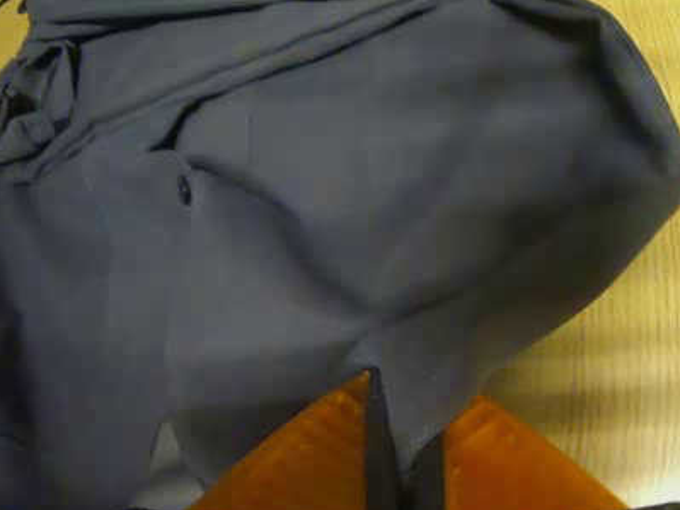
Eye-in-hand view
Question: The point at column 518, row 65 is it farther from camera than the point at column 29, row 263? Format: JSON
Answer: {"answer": false}

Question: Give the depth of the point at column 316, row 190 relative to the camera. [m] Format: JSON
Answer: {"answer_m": 0.25}

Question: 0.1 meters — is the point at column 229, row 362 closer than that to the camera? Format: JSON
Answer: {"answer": false}

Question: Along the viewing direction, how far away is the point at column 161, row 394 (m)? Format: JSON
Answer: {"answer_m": 0.26}

